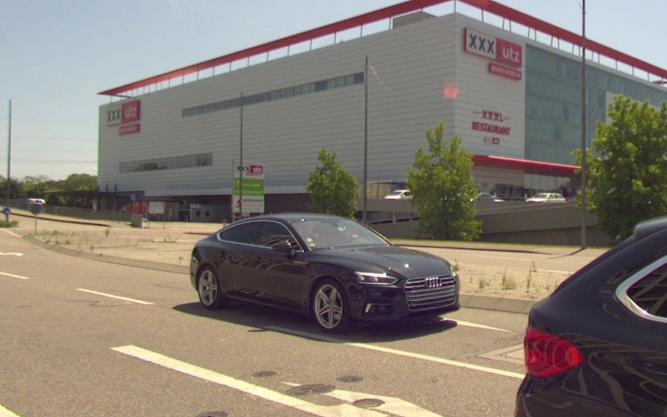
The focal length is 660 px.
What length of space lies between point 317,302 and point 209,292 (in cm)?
259

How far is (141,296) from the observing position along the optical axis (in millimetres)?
11921

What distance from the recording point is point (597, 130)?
32.8 meters

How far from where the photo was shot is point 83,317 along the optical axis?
9.63 meters

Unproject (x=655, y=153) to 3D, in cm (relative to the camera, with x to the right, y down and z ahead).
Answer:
(1641, -273, 3200)

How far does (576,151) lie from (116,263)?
81.5ft

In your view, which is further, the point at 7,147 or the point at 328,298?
the point at 7,147

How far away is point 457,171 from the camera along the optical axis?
41.8 m

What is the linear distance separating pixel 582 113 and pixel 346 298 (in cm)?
2493

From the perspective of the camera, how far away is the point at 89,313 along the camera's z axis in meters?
10.1

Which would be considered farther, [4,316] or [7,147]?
[7,147]

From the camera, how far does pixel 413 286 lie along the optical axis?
7737 millimetres

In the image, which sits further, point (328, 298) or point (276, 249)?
point (276, 249)

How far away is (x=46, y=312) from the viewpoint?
10015mm

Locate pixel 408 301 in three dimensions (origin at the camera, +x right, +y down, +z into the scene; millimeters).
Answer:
(877, 1033, 7556)

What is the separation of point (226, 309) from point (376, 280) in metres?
3.28

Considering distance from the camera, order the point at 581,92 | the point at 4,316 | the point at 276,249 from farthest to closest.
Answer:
the point at 581,92 > the point at 4,316 > the point at 276,249

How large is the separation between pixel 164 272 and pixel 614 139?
80.3ft

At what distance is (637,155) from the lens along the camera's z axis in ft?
103

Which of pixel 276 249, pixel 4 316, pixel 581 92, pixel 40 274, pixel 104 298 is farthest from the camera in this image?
pixel 581 92

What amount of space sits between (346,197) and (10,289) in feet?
128

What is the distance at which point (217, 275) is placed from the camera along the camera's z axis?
10010 millimetres

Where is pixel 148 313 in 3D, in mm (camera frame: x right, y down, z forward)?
(-2574, 1441, 9854)
